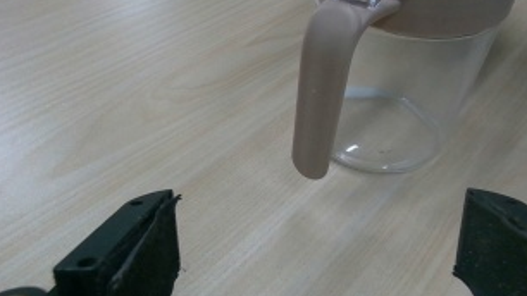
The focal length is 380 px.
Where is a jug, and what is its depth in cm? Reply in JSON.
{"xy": [396, 83], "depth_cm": 15.3}
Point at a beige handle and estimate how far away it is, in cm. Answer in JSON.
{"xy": [341, 21], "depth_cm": 11.7}
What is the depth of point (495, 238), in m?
0.080
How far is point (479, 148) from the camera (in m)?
0.207
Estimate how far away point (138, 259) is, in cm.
7.5
